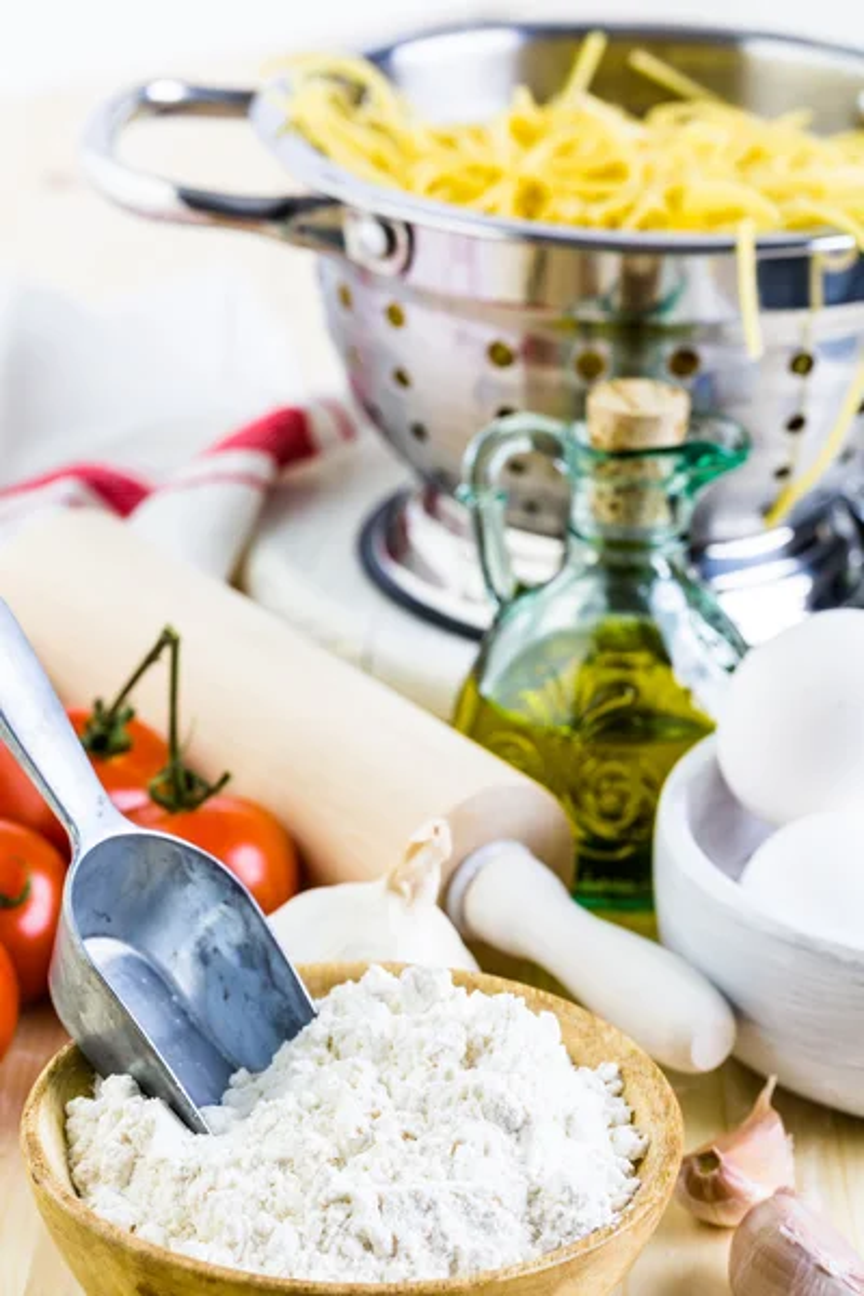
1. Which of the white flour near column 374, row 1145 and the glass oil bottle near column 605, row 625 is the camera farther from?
The glass oil bottle.
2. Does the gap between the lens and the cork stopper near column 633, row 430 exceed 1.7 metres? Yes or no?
No.
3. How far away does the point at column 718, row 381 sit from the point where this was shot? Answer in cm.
87.8 centimetres.
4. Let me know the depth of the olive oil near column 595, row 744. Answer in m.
0.842 metres.
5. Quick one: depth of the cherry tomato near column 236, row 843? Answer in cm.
82.8 centimetres.
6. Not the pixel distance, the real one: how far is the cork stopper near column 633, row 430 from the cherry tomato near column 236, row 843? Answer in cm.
15.9 centimetres.
